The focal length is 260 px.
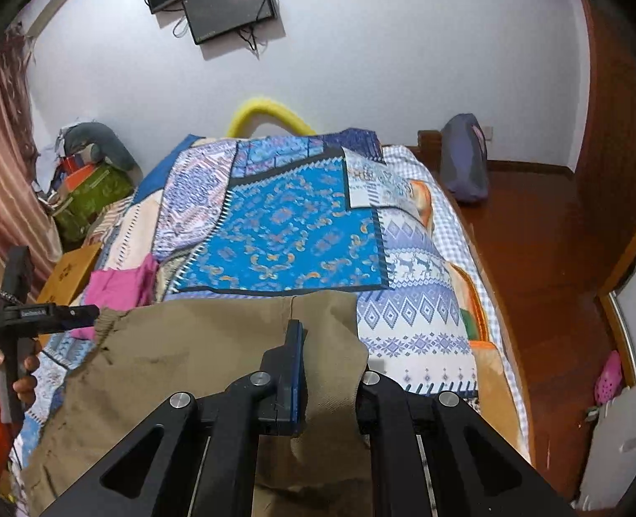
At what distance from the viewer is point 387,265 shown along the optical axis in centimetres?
26.9

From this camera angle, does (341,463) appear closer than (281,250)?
Yes

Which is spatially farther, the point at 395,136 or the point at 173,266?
the point at 395,136

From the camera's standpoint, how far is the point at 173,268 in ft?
1.089

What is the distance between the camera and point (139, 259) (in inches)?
17.79

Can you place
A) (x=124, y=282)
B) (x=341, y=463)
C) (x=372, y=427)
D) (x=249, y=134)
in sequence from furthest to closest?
(x=249, y=134) > (x=124, y=282) > (x=341, y=463) > (x=372, y=427)

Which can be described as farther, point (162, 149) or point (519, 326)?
point (162, 149)

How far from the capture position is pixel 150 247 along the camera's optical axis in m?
0.467

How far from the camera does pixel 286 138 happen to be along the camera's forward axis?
1.769 feet

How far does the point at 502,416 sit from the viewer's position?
161 millimetres

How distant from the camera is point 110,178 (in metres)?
1.165

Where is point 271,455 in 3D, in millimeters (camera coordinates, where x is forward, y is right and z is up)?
(91, -21, -91)

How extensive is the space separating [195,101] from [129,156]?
1.855 ft

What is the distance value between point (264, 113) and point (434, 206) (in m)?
1.070

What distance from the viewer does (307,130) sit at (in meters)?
1.216

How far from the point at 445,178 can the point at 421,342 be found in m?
1.127

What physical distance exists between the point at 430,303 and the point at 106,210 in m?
1.254

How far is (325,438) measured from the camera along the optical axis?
84 mm

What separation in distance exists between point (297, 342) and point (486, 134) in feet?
5.385

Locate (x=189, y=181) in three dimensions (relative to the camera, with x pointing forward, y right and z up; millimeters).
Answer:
(507, -287, 176)

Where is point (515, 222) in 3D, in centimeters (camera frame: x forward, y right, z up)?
(98.1, 97.4, 18.5)

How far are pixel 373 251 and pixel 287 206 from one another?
6.32 inches

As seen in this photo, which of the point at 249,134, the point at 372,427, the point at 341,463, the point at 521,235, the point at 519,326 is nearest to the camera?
the point at 372,427
